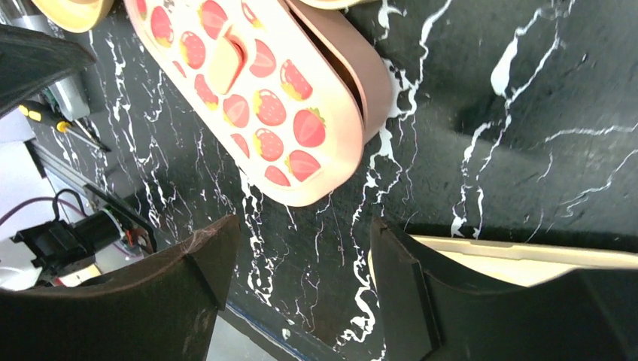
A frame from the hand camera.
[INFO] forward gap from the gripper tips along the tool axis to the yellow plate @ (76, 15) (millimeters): 252
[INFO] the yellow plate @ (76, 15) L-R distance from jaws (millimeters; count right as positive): -228
